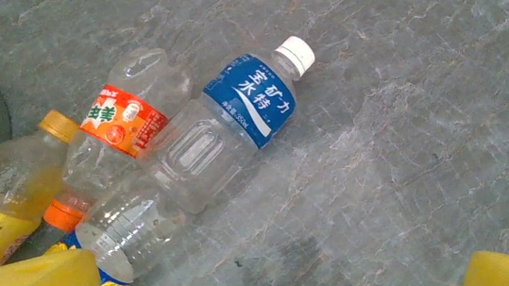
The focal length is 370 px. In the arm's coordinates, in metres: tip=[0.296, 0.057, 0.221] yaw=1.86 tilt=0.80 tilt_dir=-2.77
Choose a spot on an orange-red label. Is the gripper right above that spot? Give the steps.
Orange-red label: at (120, 118)
Going straight down, the gripper lands at: (305, 261)
Error right in the image ≈ -0.133 m
Error up in the image ≈ 0.102 m
Image right, in the arm's axes = (cos(yaw), sin(yaw)) = (cos(1.86), sin(1.86)) = (-0.285, 0.958)
Image up, in the arm's axes = (-sin(yaw), cos(yaw)) = (-0.958, -0.285)
Move = error right × image right + error up × image up = -0.133 × (-0.285, 0.958) + 0.102 × (-0.958, -0.285) = (-0.060, -0.156) m
Goal = tip + move = (0.296, 0.057) + (-0.060, -0.156) = (0.236, -0.099) m
Length of the move = √((-0.060)² + (-0.156)²) = 0.167 m
Lined up (within 0.02 m)? 0.167 ≥ 0.02, so no
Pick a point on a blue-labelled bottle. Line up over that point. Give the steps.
Blue-labelled bottle: at (211, 141)
Going straight down, the gripper lands at: (305, 261)
Error right in the image ≈ -0.063 m
Error up in the image ≈ 0.082 m
Image right, in the arm's axes = (cos(yaw), sin(yaw)) = (cos(1.86), sin(1.86)) = (-0.285, 0.958)
Image up, in the arm's axes = (-sin(yaw), cos(yaw)) = (-0.958, -0.285)
Move = error right × image right + error up × image up = -0.063 × (-0.285, 0.958) + 0.082 × (-0.958, -0.285) = (-0.061, -0.084) m
Goal = tip + move = (0.296, 0.057) + (-0.061, -0.084) = (0.235, -0.027) m
Length of the move = √((-0.061)² + (-0.084)²) = 0.104 m
Lined up to begin with (within 0.02 m)? 0.104 ≥ 0.02, so no
